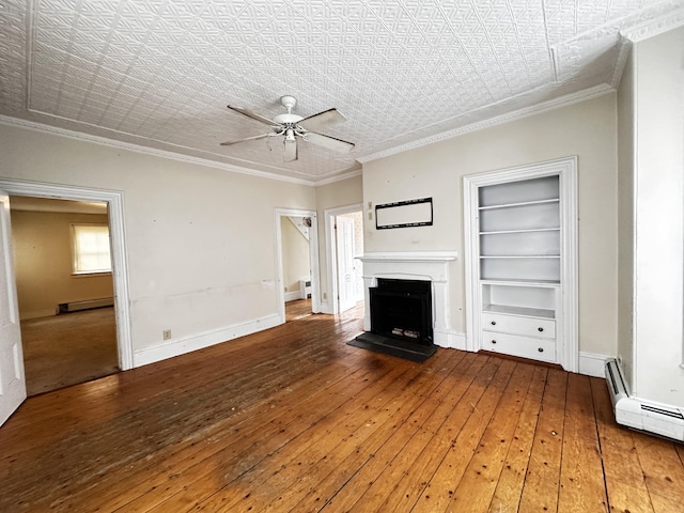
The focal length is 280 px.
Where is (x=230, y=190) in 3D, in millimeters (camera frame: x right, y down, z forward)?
(-1770, -1041, 4457)

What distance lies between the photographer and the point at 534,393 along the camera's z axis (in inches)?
98.1

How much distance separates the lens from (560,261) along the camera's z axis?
116 inches

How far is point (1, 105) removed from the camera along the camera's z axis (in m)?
2.48

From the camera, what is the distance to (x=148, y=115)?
2.83 metres

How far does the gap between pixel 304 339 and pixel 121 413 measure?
7.36 feet

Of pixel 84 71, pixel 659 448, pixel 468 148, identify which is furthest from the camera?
pixel 468 148

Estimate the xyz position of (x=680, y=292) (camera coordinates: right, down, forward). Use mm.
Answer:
(2198, 233, 1828)

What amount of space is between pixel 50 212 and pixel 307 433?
8.40 meters

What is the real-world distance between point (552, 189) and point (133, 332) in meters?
5.23

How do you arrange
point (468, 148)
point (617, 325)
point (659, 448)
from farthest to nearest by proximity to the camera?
point (468, 148) > point (617, 325) > point (659, 448)

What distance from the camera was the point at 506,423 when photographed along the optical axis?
83.0 inches

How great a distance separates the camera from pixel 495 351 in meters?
3.36

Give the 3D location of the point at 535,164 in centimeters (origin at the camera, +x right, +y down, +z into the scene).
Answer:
(206, -98, 299)

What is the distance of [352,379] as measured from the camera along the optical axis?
2.90 meters

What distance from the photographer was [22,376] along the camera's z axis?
2.76m

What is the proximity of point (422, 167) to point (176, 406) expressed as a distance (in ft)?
12.6

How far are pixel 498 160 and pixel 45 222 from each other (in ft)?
30.8

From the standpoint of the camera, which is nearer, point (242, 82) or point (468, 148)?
point (242, 82)

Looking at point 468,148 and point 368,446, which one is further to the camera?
point 468,148

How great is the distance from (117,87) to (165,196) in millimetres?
1627

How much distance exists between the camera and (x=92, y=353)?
13.1 ft

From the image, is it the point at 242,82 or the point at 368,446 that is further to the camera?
the point at 242,82
